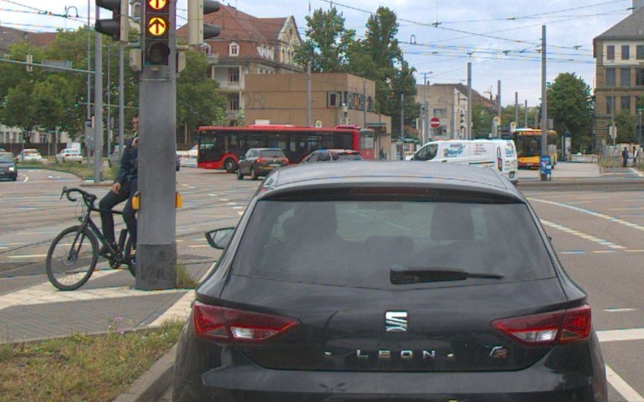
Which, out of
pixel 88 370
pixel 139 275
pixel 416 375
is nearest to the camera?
pixel 416 375

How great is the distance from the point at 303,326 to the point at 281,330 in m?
0.08

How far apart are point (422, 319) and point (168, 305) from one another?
7888mm

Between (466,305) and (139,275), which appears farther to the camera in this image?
(139,275)

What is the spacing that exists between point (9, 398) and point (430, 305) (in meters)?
3.48

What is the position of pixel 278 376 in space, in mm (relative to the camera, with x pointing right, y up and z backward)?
(-152, -596, -4220)

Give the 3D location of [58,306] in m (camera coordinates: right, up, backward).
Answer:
(-2.58, -0.98, -11.76)

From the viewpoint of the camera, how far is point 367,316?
4.19 metres

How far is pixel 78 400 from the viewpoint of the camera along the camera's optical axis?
6.66 meters

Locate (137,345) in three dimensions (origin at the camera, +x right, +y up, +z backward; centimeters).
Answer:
(-135, -100, -877)

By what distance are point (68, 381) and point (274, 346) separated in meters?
3.19

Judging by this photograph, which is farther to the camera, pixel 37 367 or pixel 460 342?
pixel 37 367

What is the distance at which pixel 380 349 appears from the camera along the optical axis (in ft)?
13.8

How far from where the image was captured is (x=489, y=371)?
4.21m

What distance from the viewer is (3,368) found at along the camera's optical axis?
7.95 meters

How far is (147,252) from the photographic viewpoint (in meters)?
13.0

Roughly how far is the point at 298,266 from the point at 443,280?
0.54 meters

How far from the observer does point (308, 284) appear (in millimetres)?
4338

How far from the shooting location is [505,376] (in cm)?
428

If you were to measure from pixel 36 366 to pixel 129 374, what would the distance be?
861mm

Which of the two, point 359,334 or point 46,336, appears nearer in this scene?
point 359,334

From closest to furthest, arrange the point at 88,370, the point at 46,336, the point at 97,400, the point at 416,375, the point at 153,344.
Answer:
the point at 416,375 < the point at 97,400 < the point at 88,370 < the point at 153,344 < the point at 46,336

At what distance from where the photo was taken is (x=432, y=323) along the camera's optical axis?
417 centimetres
